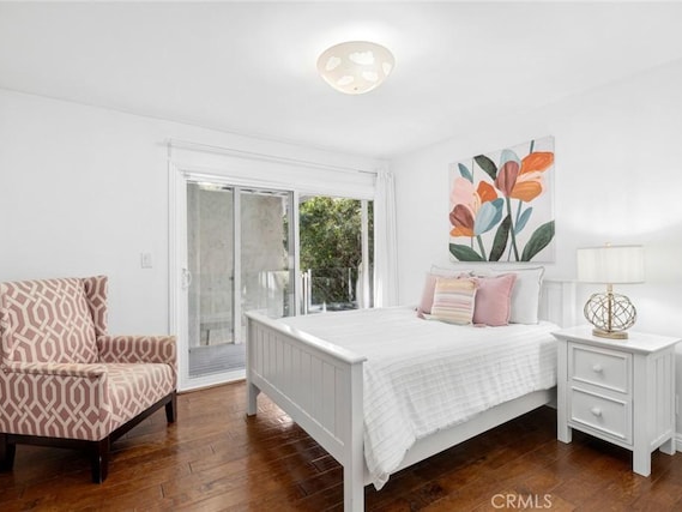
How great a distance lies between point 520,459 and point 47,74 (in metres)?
3.74

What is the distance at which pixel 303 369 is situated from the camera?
2.09 m

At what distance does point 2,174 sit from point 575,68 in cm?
387

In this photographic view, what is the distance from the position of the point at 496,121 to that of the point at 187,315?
3.23 metres

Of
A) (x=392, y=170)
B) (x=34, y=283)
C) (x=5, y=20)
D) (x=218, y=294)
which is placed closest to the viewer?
(x=5, y=20)

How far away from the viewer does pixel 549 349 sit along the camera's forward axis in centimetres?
250

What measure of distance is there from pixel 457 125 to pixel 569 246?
1400mm

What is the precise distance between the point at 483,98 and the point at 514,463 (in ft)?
8.03

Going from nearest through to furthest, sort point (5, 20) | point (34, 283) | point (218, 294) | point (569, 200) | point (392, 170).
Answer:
1. point (5, 20)
2. point (34, 283)
3. point (569, 200)
4. point (218, 294)
5. point (392, 170)

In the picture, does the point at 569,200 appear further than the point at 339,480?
Yes

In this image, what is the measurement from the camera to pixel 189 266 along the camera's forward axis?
134 inches

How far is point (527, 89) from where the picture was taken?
2684mm

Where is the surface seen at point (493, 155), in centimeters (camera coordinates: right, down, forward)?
(135, -89, 337)

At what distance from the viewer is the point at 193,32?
1973 mm

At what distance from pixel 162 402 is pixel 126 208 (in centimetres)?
156

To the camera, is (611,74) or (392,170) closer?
(611,74)

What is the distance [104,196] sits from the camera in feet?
9.59

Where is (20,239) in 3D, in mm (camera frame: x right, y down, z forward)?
(-2253, -118, 2609)

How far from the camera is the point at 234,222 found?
3.64 m

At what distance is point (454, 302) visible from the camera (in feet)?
9.27

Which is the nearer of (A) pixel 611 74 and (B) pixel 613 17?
(B) pixel 613 17

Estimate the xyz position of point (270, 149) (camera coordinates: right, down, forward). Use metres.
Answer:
(-0.70, -1.06, 3.73)

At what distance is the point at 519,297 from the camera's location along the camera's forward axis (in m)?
2.80
